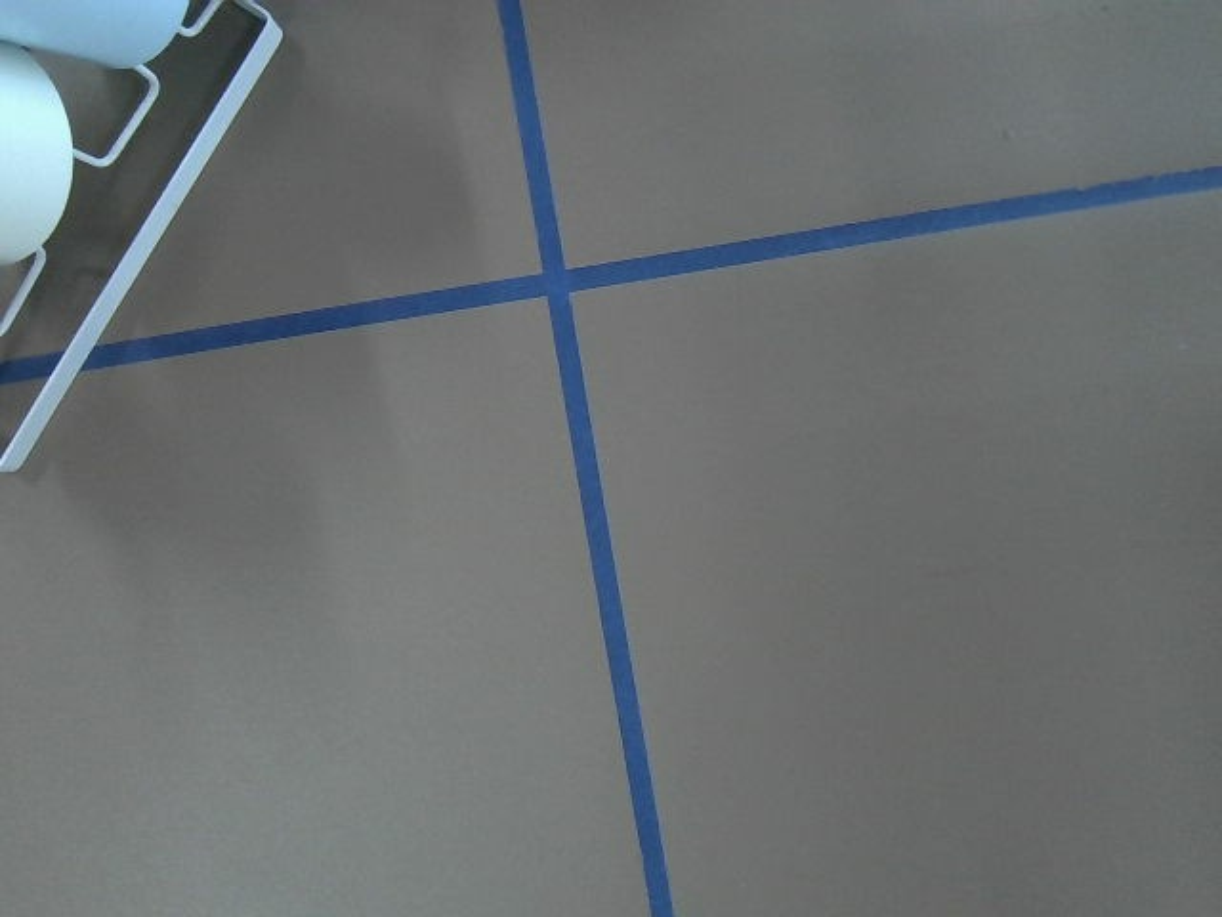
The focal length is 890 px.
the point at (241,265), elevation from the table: 0.0 inches
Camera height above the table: 15.3 inches
